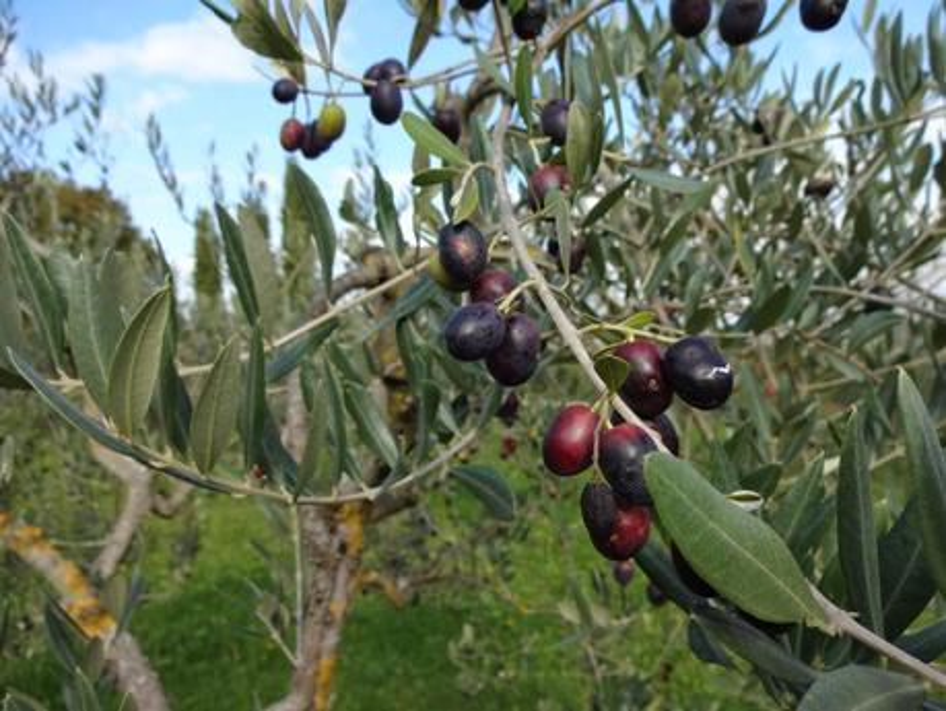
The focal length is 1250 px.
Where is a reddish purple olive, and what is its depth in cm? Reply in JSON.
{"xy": [625, 462], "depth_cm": 31.6}
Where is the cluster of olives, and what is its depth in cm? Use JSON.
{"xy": [633, 442], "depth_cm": 31.6}
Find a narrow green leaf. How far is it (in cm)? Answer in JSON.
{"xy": [858, 528], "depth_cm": 31.0}
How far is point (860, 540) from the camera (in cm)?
31.0
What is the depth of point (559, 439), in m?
0.34
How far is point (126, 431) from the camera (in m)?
0.36
